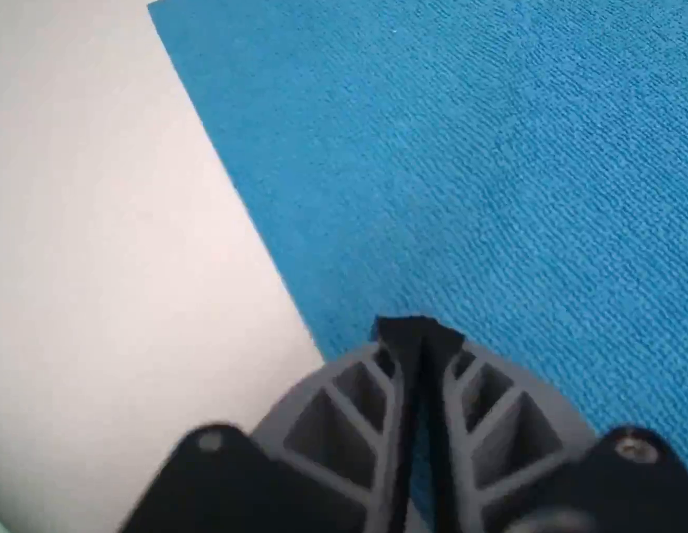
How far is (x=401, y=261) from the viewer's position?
5.37 inches

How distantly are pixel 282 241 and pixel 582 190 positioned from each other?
88 mm

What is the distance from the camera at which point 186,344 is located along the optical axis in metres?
0.131

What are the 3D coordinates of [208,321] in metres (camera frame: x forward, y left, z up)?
(0.134, 0.035, -0.014)

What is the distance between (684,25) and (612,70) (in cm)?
4.4

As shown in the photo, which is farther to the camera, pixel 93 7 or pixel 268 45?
pixel 93 7

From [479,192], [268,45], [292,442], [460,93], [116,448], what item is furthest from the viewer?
[268,45]

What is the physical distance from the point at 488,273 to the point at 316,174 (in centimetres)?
6.1

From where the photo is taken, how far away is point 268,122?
0.169 metres

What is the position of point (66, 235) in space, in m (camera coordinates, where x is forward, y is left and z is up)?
(0.155, 0.084, 0.008)

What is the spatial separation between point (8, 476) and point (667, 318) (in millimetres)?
165

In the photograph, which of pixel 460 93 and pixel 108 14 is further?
pixel 108 14

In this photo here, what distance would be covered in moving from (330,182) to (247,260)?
1.34 inches

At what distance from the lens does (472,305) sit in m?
0.127

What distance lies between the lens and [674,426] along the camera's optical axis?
0.341ft

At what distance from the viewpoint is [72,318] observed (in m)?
0.141

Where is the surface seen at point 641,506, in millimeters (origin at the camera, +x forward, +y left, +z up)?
(61, -38, -32)

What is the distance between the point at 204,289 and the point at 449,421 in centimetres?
7.8

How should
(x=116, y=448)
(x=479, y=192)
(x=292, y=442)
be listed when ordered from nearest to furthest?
1. (x=292, y=442)
2. (x=116, y=448)
3. (x=479, y=192)

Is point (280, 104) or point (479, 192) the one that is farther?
point (280, 104)

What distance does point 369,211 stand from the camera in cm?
14.6

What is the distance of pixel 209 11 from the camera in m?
0.206

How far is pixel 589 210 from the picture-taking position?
135 mm
